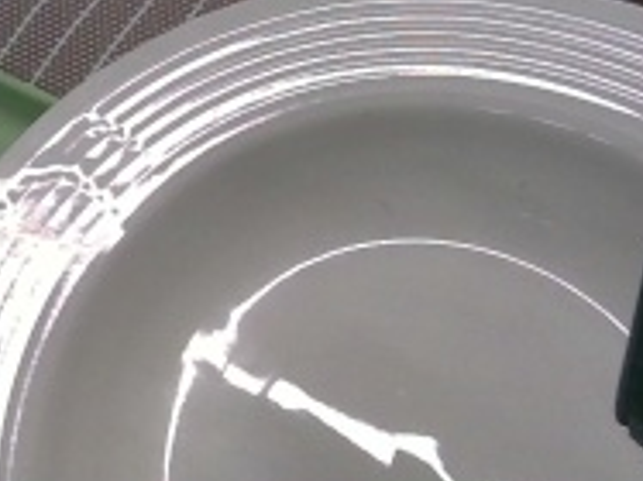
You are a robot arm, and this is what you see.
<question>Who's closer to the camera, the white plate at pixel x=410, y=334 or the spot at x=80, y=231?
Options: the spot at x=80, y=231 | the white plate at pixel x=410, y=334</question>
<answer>the spot at x=80, y=231</answer>
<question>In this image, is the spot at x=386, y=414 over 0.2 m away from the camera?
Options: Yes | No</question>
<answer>No</answer>
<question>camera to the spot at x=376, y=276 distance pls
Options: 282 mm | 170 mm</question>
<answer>170 mm</answer>
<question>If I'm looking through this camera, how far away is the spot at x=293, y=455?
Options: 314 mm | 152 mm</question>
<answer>152 mm</answer>
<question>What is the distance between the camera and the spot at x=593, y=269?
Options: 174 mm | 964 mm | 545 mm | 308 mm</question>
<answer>174 mm</answer>
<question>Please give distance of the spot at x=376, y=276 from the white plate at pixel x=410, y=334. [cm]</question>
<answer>1.5 cm.</answer>
